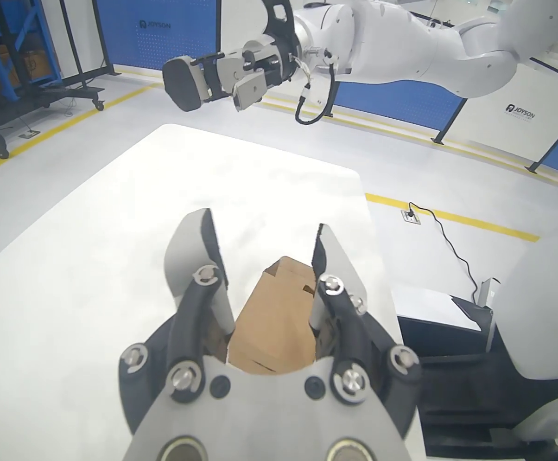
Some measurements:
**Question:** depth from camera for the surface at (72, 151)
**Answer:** About 1.468m.

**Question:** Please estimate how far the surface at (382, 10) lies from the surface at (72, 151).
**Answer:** About 2.033m.

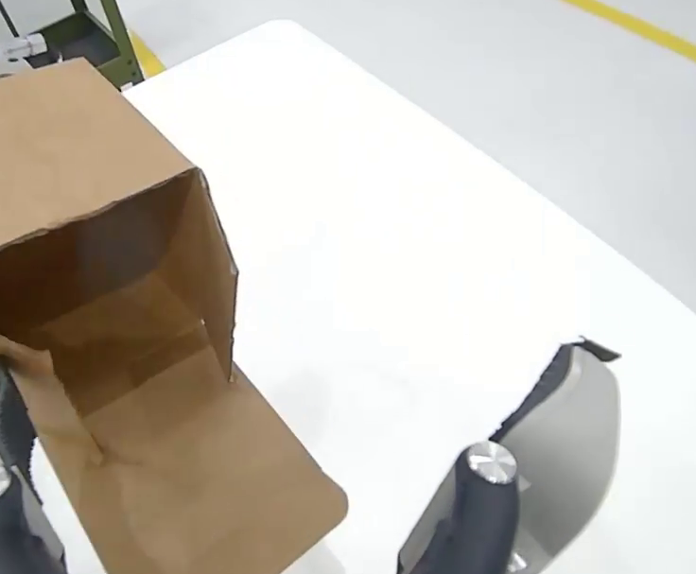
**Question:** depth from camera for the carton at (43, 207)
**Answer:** About 0.111m.

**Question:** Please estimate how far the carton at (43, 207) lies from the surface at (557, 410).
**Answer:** About 0.132m.

